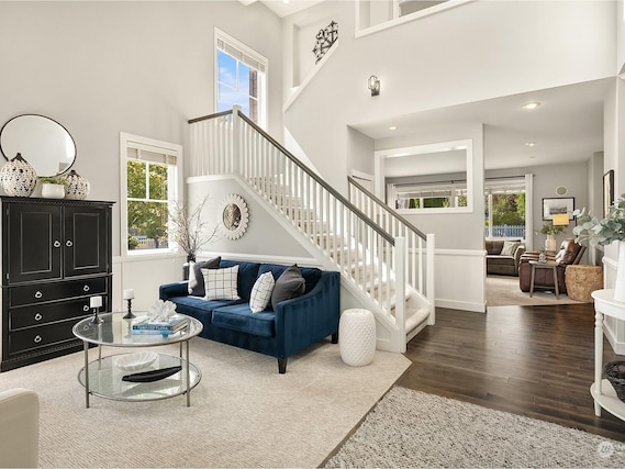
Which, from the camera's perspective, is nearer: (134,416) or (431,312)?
(134,416)

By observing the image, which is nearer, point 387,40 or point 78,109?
point 78,109

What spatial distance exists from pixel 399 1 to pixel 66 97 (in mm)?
4798

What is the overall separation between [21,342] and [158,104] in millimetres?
3322

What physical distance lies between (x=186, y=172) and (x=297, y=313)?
331 cm

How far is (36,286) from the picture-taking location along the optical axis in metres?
3.41

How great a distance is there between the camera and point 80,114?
4.20 m

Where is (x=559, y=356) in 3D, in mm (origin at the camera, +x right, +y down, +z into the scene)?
(2396, 1181, 3301)

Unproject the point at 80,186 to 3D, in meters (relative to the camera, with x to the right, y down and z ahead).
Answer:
(-2.43, -0.51, 3.80)

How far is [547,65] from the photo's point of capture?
390 centimetres

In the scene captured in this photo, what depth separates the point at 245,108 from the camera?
6.74 m

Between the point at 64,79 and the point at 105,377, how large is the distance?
3306mm

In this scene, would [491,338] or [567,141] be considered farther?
[567,141]

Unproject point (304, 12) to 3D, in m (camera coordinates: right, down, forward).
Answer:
(-0.15, -4.51, 7.16)

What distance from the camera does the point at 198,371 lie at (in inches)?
111

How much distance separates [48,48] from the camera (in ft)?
12.8

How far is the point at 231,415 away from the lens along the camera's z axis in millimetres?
2391

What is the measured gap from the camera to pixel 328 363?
3.26 meters

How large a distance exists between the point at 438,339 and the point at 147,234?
4.05 m

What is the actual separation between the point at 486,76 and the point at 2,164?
5393mm

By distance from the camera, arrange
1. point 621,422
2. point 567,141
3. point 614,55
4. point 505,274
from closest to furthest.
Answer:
point 621,422
point 614,55
point 567,141
point 505,274

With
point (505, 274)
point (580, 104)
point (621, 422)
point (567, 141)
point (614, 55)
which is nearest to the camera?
point (621, 422)

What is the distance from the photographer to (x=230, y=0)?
6161 mm
